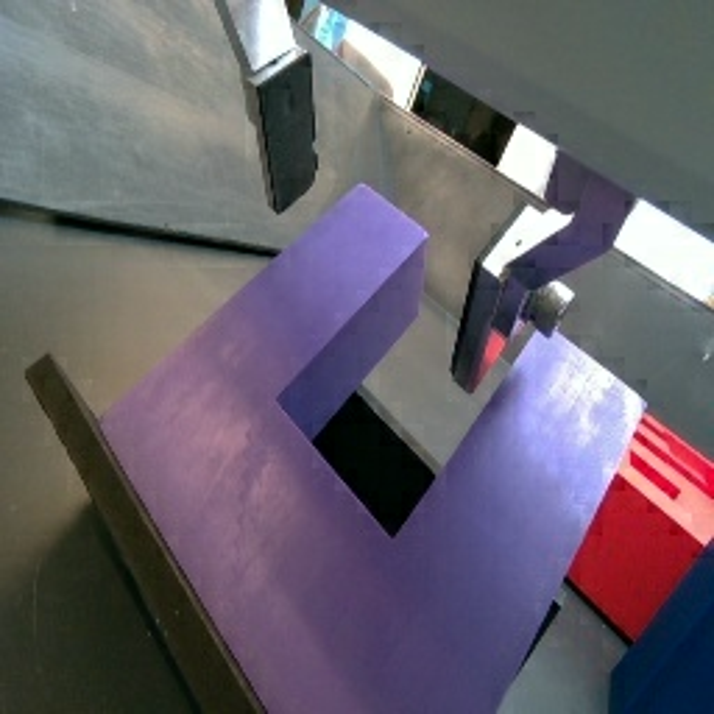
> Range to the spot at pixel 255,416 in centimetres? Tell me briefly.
About 14.4 cm from the camera.
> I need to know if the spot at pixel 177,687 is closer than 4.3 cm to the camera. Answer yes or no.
no
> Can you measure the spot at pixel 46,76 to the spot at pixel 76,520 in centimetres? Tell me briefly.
Estimated: 21.2 cm.
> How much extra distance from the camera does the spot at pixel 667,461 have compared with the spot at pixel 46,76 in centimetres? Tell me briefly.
Around 7.4 cm, I think.
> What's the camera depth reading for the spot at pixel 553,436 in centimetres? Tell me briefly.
The camera is 14.0 cm from the spot at pixel 553,436.
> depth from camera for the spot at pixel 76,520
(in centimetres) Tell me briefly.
It's roughly 12.4 cm from the lens.
